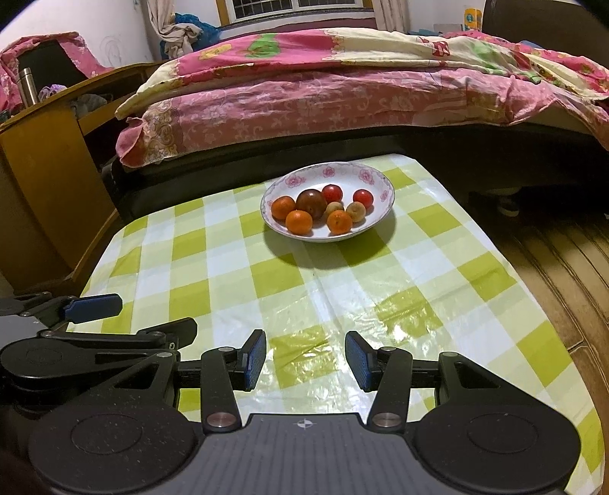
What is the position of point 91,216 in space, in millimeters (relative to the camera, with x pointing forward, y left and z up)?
(739, 728, 175)

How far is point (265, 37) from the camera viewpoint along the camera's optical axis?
433 mm

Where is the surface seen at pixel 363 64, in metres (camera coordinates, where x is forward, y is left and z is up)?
(0.398, -0.099, 0.361)

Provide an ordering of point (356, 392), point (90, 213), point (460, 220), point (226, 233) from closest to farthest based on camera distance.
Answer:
1. point (356, 392)
2. point (460, 220)
3. point (226, 233)
4. point (90, 213)

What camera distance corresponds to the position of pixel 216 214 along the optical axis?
43.4 centimetres

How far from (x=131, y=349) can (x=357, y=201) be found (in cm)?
32.6

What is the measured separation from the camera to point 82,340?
101mm

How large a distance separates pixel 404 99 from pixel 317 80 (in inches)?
6.12

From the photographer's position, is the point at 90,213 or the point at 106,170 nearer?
the point at 106,170

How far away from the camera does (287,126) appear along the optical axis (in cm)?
43.3

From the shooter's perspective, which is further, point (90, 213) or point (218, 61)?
point (90, 213)

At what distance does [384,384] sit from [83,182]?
104.1 cm

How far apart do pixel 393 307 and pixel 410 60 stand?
1.520 feet

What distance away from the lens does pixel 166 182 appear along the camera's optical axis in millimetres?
453

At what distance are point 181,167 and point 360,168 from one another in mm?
325

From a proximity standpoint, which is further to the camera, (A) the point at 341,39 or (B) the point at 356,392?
(A) the point at 341,39

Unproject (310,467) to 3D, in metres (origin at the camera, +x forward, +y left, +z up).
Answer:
(0.041, 0.000, -0.036)

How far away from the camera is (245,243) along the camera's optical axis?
379mm

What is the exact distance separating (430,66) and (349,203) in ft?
1.163

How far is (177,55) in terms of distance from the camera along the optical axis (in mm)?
1818

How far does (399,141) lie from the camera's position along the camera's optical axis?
1.502ft

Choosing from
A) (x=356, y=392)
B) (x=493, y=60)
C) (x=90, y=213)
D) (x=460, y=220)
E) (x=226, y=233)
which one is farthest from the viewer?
(x=90, y=213)

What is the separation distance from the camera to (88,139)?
27.69 inches
